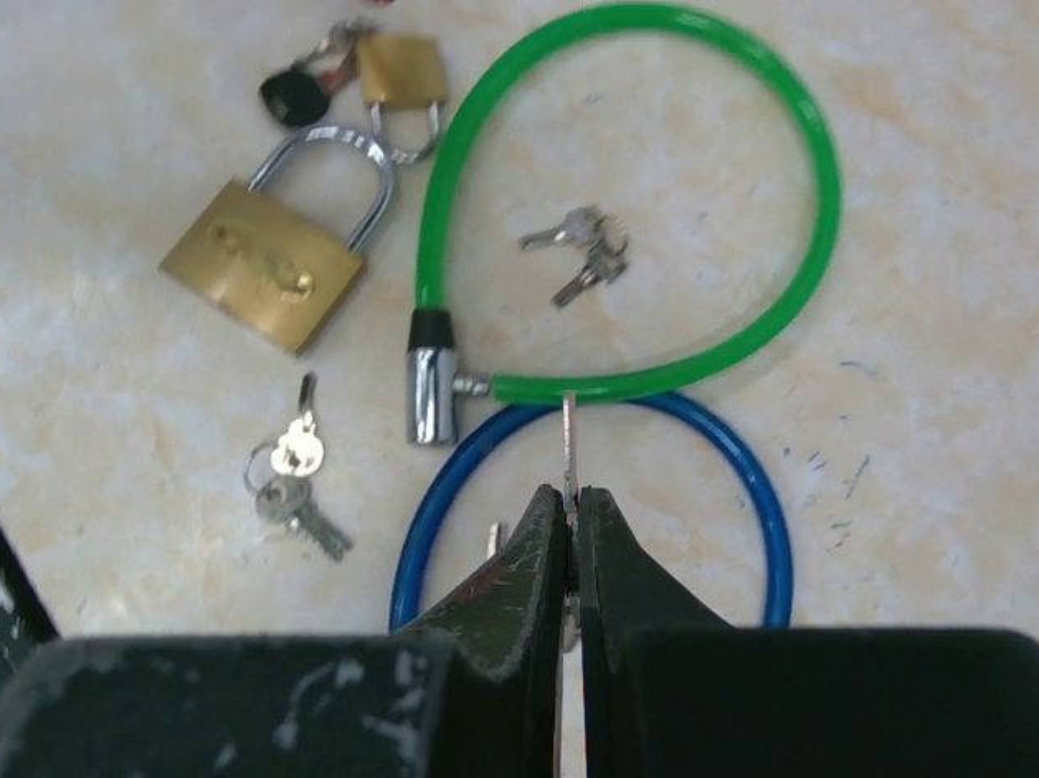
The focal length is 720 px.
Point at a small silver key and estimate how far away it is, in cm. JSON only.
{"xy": [607, 263], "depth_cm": 34.0}
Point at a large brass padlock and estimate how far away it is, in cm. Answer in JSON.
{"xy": [256, 256], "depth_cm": 29.6}
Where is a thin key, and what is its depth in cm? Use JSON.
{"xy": [577, 232], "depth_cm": 33.8}
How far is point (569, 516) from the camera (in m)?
0.125
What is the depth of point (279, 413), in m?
0.305
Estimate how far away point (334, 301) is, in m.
0.303
